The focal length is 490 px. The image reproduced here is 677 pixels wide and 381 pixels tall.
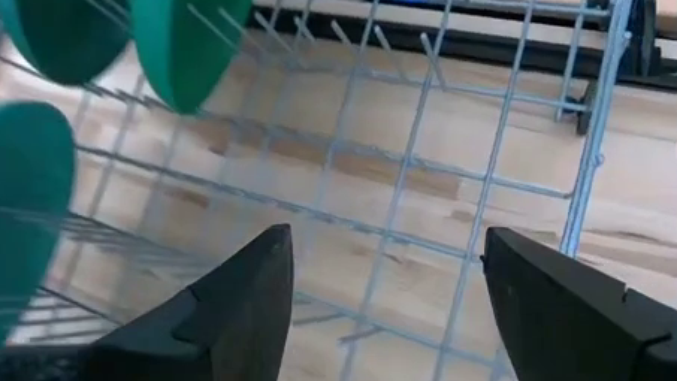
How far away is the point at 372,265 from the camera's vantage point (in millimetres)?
428

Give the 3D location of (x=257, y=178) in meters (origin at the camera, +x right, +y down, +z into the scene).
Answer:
(-0.079, -0.012, 0.479)

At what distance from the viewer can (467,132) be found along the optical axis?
1.378 feet

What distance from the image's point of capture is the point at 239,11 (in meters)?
0.46

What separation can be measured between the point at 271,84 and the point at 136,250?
222 mm

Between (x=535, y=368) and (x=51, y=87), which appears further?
(x=51, y=87)

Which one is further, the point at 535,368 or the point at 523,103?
the point at 523,103

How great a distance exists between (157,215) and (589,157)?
1.370ft

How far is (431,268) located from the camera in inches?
16.17

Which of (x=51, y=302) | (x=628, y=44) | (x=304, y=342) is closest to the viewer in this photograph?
(x=628, y=44)

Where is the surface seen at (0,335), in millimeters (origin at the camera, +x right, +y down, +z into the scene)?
(-304, 130, 443)

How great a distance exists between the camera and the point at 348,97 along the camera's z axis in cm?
45.3

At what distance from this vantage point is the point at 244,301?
0.07 meters

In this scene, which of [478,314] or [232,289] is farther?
[478,314]

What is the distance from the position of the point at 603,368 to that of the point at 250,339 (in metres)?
0.05

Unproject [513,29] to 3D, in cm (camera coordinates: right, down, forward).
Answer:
(15.3, -14.1, 41.3)

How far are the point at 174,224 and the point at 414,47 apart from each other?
11.76 inches

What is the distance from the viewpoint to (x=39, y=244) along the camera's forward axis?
47.2cm

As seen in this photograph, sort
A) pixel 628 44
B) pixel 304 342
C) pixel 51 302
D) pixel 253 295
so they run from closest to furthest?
pixel 253 295 → pixel 628 44 → pixel 304 342 → pixel 51 302

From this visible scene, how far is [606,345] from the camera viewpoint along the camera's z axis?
0.07m

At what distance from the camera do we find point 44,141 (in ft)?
1.36

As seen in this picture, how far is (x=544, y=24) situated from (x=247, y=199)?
31.6 cm
